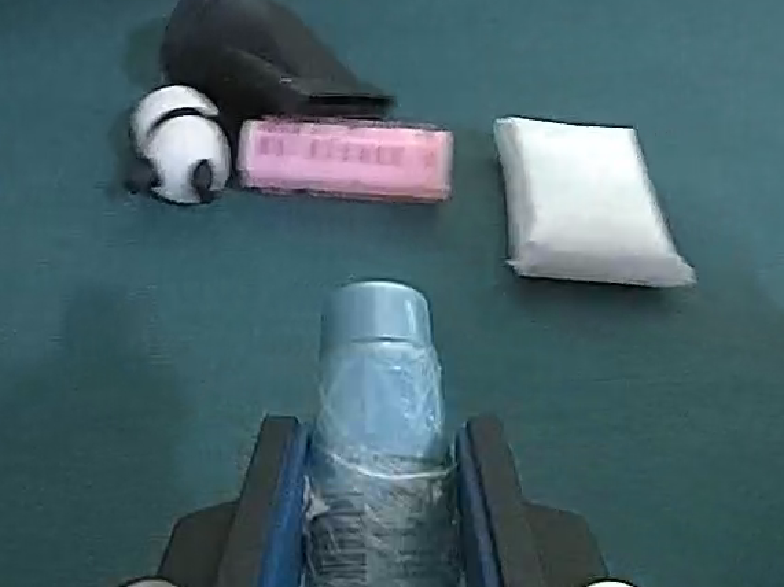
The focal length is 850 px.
For a two-finger grasp, how wide is the white-and-black panda figurine?
a. 0.018 m b. 0.035 m c. 0.010 m

b. 0.035 m

